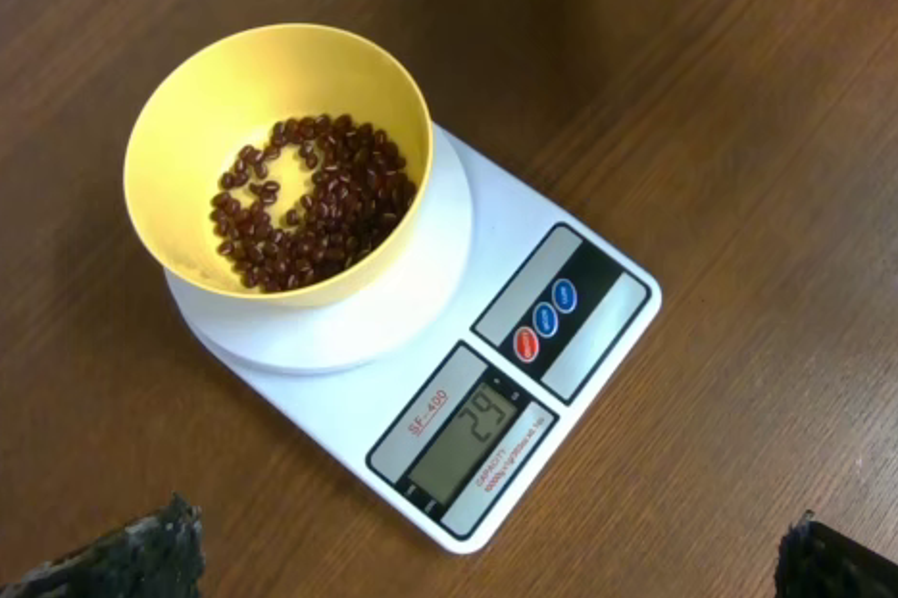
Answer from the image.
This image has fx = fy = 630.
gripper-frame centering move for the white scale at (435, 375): 0.028 metres left, 0.067 metres down.
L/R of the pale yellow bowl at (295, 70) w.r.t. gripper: Left.
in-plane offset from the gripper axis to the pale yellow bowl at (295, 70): 0.088 metres left, 0.055 metres up.
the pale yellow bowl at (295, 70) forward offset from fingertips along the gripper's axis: 0.220 metres.
